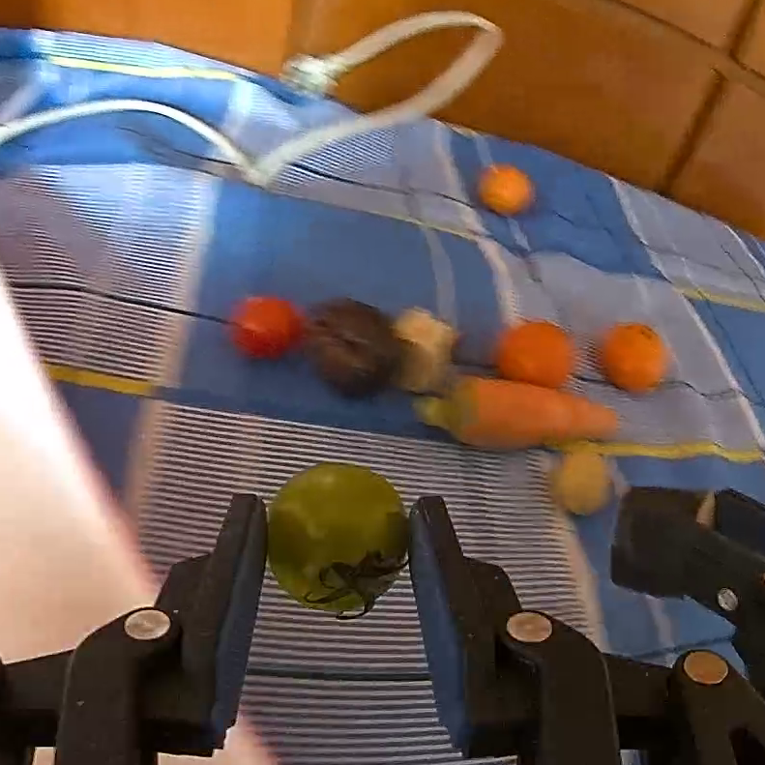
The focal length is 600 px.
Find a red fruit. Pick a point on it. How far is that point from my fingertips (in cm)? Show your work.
Where the fingertips would meet: at (332, 510), depth ≈ 13.1 cm
Red fruit: at (267, 325), depth ≈ 24.6 cm
Forward = object depth - fingertip depth = 24.6 - 13.1 = 11.5 cm
Right of the fingertips ≈ -2.7 cm
Down from the fingertips ≈ -4.7 cm
Straight-line distance = √(forward² + right² + down²) = √(11.5² + (-2.7)² + (-4.7)²) = 12.7 cm
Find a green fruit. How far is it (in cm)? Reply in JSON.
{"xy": [337, 521], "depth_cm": 11.0}
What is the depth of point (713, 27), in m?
0.398
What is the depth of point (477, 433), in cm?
23.9
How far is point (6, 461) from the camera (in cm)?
18.7
